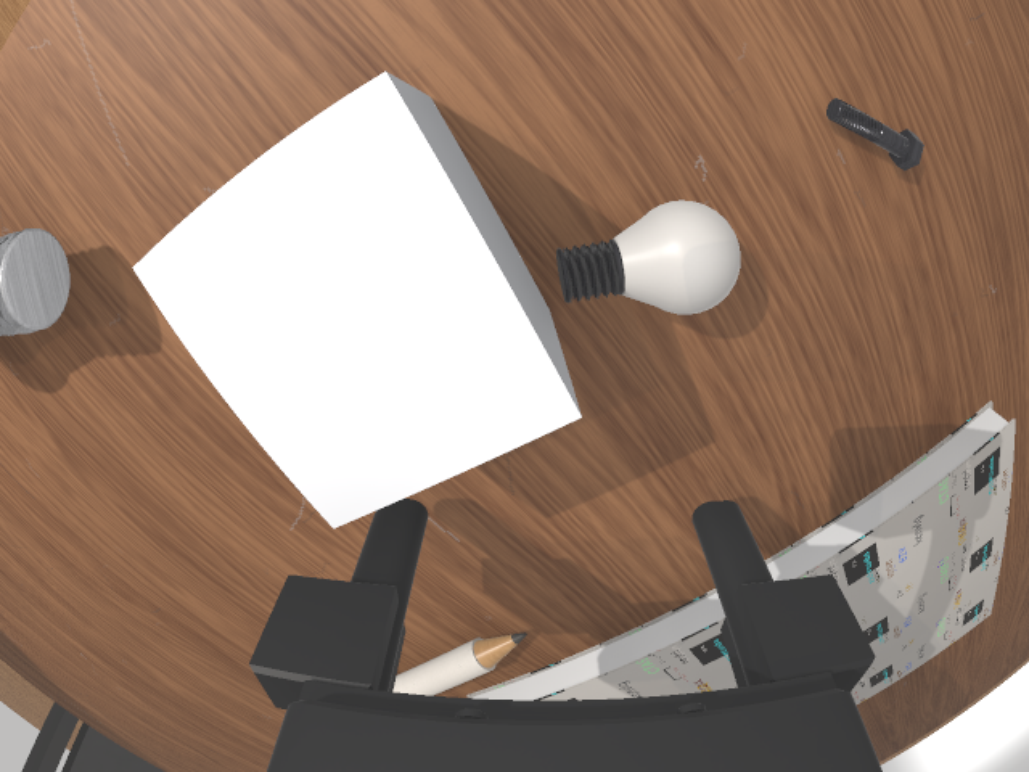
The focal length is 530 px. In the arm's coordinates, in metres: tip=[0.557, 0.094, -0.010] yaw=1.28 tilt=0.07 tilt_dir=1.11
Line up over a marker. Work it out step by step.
Marker: at (457, 666)
Going straight down, the gripper lands at: (555, 474)
Offset right in the picture ≈ -0.032 m
Offset up in the picture ≈ -0.079 m
Picture right, in the arm's axes = (cos(yaw), sin(yaw)) = (cos(1.28), sin(1.28)) = (0.287, 0.958)
Picture up, in the arm's axes = (-sin(yaw), cos(yaw)) = (-0.958, 0.287)
Move = offset right × picture right + offset up × picture up = -0.032 × (0.287, 0.958) + (-0.079) × (-0.958, 0.287) = (0.066, -0.053) m
New position = tip + move = (0.557, 0.094) + (0.066, -0.053) = (0.623, 0.041) m
Length of the move = √(0.066² + (-0.053)²) = 0.085 m
Lined up to begin with (within 0.02 m)? 0.085 ≥ 0.02, so no
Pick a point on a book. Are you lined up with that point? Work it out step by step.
Book: at (878, 555)
Going straight down, the gripper lands at: (555, 474)
Offset right in the picture ≈ 0.119 m
Offset up in the picture ≈ -0.035 m
Picture right, in the arm's axes = (cos(yaw), sin(yaw)) = (cos(1.28), sin(1.28)) = (0.287, 0.958)
Picture up, in the arm's axes = (-sin(yaw), cos(yaw)) = (-0.958, 0.287)
Move = offset right × picture right + offset up × picture up = 0.119 × (0.287, 0.958) + (-0.035) × (-0.958, 0.287) = (0.068, 0.104) m
New position = tip + move = (0.557, 0.094) + (0.068, 0.104) = (0.625, 0.198) m
Length of the move = √(0.068² + 0.104²) = 0.124 m
Lined up (within 0.02 m)? 0.124 ≥ 0.02, so no
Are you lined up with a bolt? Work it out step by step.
Bolt: at (862, 124)
Going straight down, the gripper lands at: (555, 474)
Offset right in the picture ≈ 0.070 m
Offset up in the picture ≈ 0.099 m
Picture right, in the arm's axes = (cos(yaw), sin(yaw)) = (cos(1.28), sin(1.28)) = (0.287, 0.958)
Picture up, in the arm's axes = (-sin(yaw), cos(yaw)) = (-0.958, 0.287)
Move = offset right × picture right + offset up × picture up = 0.070 × (0.287, 0.958) + 0.099 × (-0.958, 0.287) = (-0.075, 0.095) m
New position = tip + move = (0.557, 0.094) + (-0.075, 0.095) = (0.482, 0.189) m
Length of the move = √((-0.075)² + 0.095²) = 0.121 m
Lined up (within 0.02 m)? 0.121 ≥ 0.02, so no
